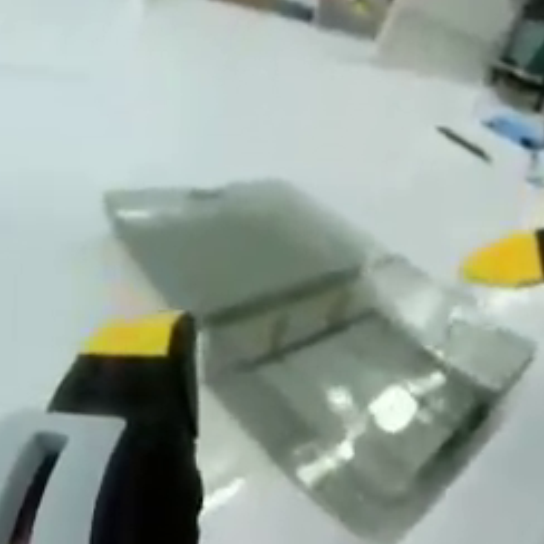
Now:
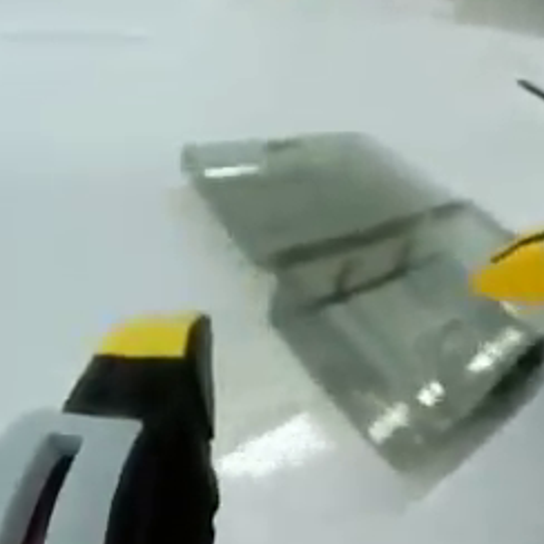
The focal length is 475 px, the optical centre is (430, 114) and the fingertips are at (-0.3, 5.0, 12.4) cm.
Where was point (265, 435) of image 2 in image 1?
[211, 501]
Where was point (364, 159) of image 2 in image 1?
[291, 210]
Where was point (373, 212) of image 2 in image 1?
[302, 266]
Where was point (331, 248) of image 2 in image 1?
[262, 304]
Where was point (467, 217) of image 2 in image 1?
[397, 271]
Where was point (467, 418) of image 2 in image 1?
[415, 479]
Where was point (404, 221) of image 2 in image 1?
[335, 276]
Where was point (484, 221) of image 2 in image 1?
[415, 274]
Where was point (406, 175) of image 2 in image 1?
[334, 227]
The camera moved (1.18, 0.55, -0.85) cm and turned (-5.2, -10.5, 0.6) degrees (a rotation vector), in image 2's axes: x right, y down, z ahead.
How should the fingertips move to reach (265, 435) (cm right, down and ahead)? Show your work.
In image 1: (211, 501)
Lens distortion: too large to triangulate
Estimated depth ~ 16.6 cm
Right of the camera ~ -7.3 cm
Down from the camera ~ 14.2 cm
From the fingertips = (right, down, depth) - fingertips = (-7.3, 14.2, 16.6) - (-0.3, 5.0, 12.4) = (-7.0, 9.2, 4.2) cm
Between the fingers? no
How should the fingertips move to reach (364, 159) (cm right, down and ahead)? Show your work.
In image 1: (291, 210)
Lens distortion: too large to triangulate
Estimated depth ~ 37.5 cm
Right of the camera = (x - centre x) * depth / focal length = (364 - 430) * 37.5 / 475 = -5.2 cm
Down from the camera = (y - centre y) * depth / focal length = (159 - 114) * 37.5 / 475 = 3.6 cm
From the fingertips = (right, down, depth) - fingertips = (-5.2, 3.6, 37.5) - (-0.3, 5.0, 12.4) = (-4.9, -1.4, 25.1) cm
Between the fingers? no
